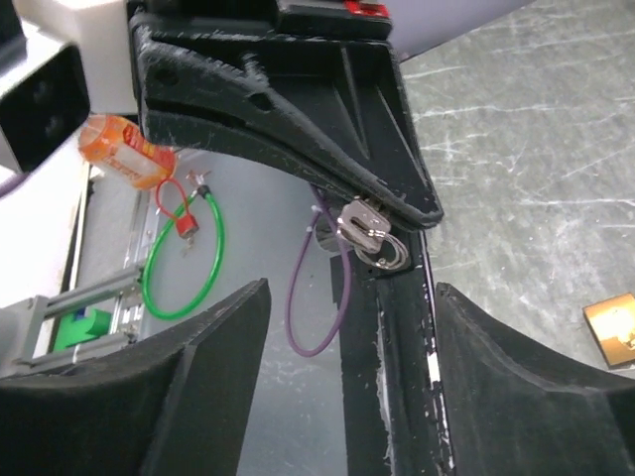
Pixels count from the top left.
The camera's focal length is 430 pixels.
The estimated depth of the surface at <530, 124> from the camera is 0.506 meters.
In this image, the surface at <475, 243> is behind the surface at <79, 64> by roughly 0.316 meters.
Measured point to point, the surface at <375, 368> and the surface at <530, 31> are 0.496 meters apart.
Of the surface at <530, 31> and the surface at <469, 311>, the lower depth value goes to the surface at <469, 311>.
